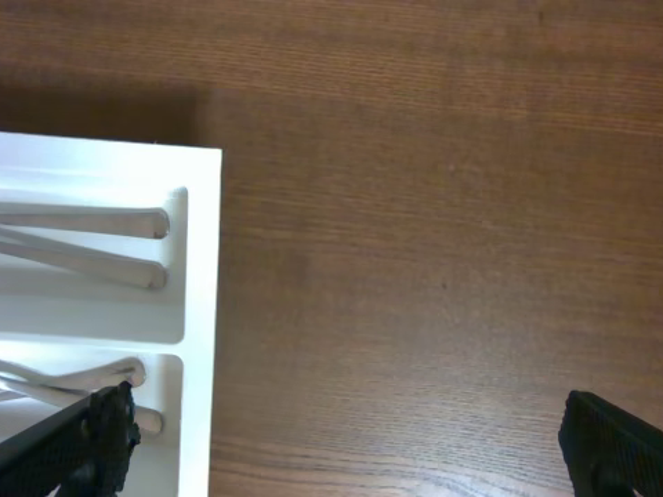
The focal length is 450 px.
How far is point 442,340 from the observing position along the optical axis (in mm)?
315

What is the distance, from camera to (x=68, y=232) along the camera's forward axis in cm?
31.3

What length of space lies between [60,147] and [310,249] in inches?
6.36

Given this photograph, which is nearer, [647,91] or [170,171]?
[170,171]

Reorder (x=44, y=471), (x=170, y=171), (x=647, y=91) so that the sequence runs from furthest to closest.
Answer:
(x=647, y=91) → (x=170, y=171) → (x=44, y=471)

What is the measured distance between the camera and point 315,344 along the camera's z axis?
0.317 meters

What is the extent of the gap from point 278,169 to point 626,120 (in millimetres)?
241

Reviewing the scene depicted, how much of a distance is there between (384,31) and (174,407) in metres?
0.299

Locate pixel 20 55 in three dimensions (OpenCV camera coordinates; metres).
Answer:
(-0.209, -0.129, 0.304)

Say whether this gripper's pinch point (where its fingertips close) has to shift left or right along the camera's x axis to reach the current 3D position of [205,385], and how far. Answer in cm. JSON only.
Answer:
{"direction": "left", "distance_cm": 7.9}

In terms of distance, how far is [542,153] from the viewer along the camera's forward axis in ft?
0.990

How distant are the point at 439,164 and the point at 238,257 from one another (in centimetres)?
15.3

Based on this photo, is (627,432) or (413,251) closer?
(627,432)

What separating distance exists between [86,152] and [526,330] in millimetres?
306

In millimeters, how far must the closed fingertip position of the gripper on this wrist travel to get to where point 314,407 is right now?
240

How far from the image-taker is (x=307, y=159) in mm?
306

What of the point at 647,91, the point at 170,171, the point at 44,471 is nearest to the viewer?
the point at 44,471

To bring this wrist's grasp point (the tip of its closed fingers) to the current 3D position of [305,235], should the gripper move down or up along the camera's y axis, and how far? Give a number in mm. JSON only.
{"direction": "up", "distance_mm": 44}

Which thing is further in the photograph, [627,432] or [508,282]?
[508,282]

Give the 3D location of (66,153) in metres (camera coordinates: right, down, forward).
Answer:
(-0.152, -0.055, 0.261)

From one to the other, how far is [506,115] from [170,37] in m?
0.232

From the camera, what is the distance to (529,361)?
12.39 inches

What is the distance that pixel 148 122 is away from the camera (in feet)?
1.003

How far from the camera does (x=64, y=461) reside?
7.4 cm

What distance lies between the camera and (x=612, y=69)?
0.971 ft

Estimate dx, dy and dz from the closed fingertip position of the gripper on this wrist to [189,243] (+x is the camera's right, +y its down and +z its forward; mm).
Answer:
(-85, -37, 169)

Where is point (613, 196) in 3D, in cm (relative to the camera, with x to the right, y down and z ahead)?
(19.6, -3.6, 30.3)
